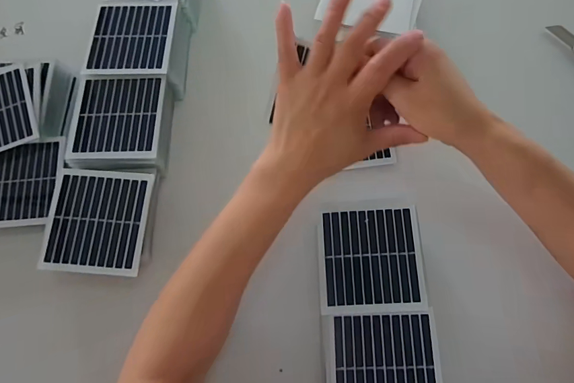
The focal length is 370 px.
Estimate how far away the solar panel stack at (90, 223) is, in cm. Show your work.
Endpoints: (45, 225), (148, 225)
Real size: about 9.9 cm
Size in the image = 148 - 45 = 103 px
Distance from the camera = focal length * real size / size in the image = 370 * 9.9 / 103 = 35.6 cm
